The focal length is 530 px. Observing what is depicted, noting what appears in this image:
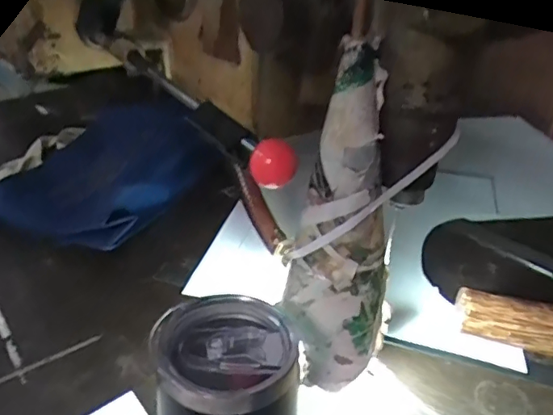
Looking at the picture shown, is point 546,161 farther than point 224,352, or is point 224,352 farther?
point 546,161

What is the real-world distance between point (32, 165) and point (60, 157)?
41 millimetres

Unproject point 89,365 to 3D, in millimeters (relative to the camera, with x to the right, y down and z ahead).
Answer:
(-149, 126, 423)

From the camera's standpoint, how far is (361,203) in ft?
1.001

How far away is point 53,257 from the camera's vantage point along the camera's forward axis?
535mm

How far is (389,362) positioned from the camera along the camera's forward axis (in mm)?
437

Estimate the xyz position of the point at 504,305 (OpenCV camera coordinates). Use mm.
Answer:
(188, 81, 438)

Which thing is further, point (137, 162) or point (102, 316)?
point (137, 162)

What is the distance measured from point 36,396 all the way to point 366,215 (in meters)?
0.284

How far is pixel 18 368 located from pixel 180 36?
0.957 ft

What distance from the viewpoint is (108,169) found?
0.616 metres

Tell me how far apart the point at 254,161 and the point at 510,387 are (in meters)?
0.277

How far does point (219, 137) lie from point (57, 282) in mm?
275

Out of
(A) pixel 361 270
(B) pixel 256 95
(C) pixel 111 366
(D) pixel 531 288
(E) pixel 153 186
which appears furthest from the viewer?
(E) pixel 153 186

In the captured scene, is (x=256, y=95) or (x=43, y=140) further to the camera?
(x=43, y=140)

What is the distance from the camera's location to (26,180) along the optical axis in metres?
0.658

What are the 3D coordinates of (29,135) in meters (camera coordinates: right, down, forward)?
(-0.389, -0.114, 0.837)

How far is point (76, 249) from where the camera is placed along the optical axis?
0.543m

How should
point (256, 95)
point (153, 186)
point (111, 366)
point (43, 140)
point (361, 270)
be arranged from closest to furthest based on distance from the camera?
point (361, 270), point (256, 95), point (111, 366), point (153, 186), point (43, 140)

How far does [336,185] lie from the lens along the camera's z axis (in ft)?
0.989

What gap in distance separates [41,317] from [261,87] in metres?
0.286

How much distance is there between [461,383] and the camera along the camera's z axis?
0.419 m

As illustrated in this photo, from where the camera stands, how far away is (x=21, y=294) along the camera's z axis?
0.492 meters
